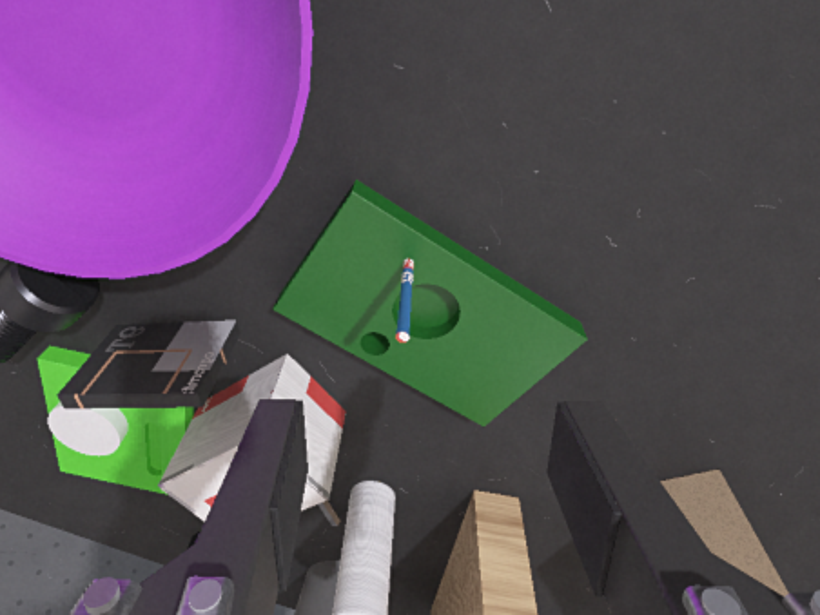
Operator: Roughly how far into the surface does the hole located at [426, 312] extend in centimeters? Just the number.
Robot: 0.9
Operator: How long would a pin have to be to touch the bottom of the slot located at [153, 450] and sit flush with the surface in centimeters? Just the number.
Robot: 0.4
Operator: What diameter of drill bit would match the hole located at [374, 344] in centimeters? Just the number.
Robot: 1.4
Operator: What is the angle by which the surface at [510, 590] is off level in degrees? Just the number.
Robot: 90
